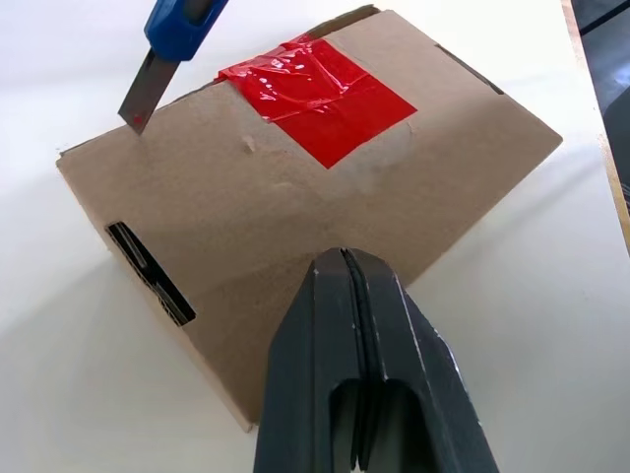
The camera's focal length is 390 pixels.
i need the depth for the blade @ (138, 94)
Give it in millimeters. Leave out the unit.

112

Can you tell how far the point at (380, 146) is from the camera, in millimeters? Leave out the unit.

125

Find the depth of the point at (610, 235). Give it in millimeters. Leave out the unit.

184

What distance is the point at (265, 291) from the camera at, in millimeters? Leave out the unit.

95

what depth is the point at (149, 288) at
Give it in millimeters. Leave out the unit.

94

